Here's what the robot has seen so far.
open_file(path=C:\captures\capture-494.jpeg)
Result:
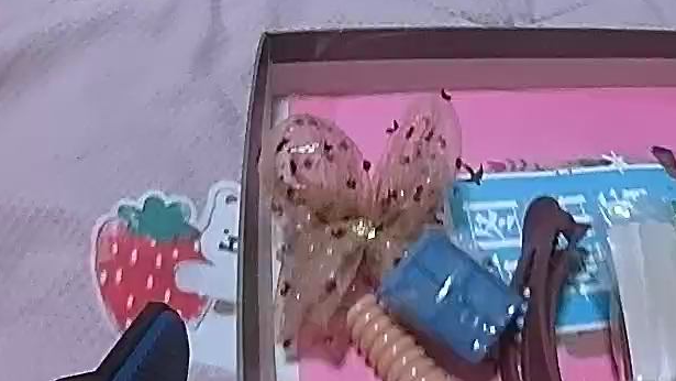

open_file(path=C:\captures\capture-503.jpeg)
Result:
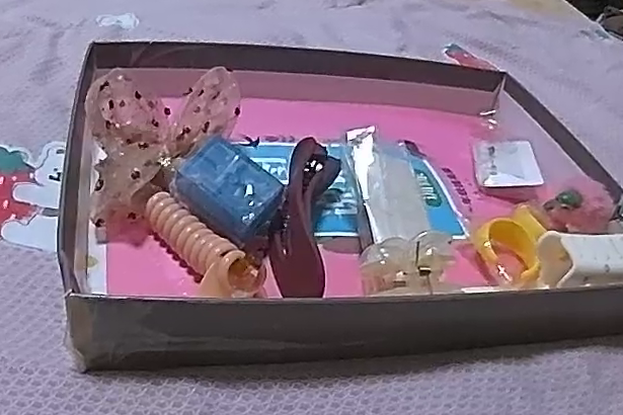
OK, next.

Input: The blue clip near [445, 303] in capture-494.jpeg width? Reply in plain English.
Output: Approximately 1.7 inches.
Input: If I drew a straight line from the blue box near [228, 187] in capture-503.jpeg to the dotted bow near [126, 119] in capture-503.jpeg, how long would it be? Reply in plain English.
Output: About 2.7 inches apart.
